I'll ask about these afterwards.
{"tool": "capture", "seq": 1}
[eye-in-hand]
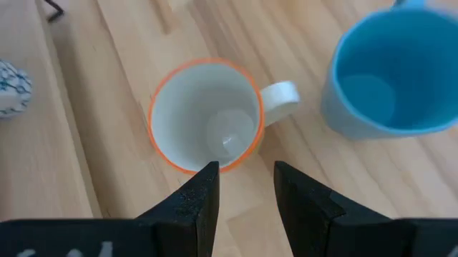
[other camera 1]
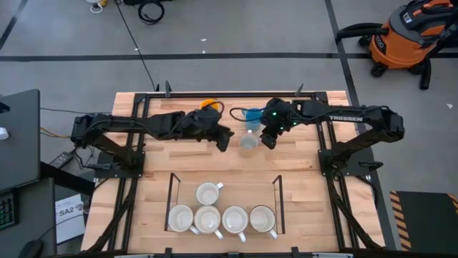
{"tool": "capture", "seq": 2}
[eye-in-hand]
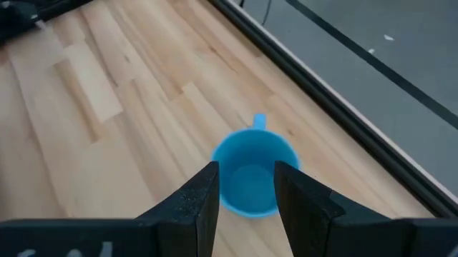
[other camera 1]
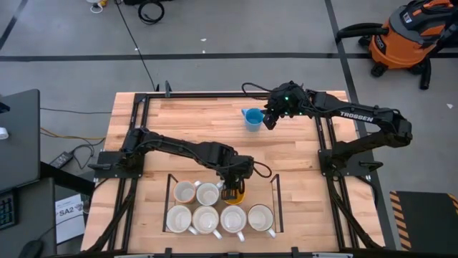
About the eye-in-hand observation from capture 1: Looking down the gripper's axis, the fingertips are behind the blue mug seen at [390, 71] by twelve centimetres.
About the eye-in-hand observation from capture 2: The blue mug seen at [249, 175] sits twenty-one centimetres from the gripper's fingertips.
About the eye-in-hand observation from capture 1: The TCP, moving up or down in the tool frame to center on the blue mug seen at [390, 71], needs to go three centimetres up.
